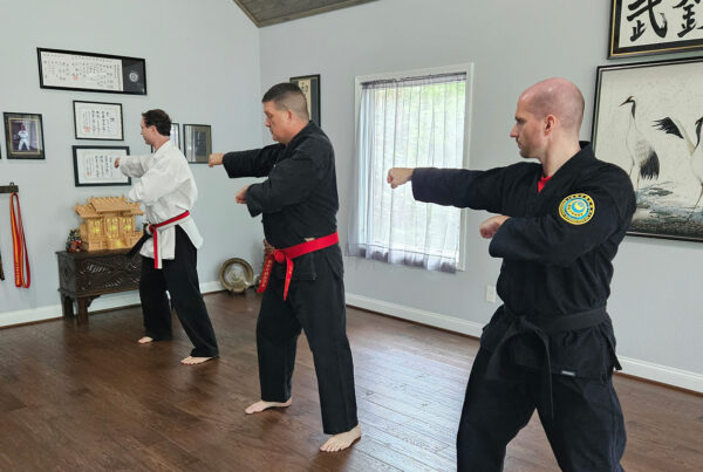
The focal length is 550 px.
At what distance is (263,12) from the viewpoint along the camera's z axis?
209 inches

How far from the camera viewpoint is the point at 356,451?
8.10 ft

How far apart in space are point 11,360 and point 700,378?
4.17 metres

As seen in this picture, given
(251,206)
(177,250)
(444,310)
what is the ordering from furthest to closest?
1. (444,310)
2. (177,250)
3. (251,206)

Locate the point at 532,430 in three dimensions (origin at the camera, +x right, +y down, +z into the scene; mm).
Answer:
(870, 935, 2666)

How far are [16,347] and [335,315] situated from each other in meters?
2.65

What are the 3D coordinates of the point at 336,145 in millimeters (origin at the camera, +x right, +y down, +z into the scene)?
(-132, -811, 4988)

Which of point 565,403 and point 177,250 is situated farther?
point 177,250

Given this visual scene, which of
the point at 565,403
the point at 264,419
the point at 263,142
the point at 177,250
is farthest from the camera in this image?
the point at 263,142

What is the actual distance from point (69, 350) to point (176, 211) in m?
1.26

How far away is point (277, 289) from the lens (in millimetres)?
2637

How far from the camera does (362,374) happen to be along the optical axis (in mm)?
3400

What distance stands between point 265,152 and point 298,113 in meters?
0.34

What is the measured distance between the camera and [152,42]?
483 cm

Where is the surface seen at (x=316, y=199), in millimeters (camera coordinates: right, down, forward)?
(-150, -158, 2414)

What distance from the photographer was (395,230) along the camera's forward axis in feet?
14.8

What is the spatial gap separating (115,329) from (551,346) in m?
3.59

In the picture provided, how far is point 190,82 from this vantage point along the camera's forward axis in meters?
5.09

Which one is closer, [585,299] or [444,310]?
[585,299]

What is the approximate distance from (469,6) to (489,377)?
3.06m

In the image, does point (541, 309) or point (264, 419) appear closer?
point (541, 309)

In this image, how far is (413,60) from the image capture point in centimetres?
426

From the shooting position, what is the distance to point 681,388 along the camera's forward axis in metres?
3.16
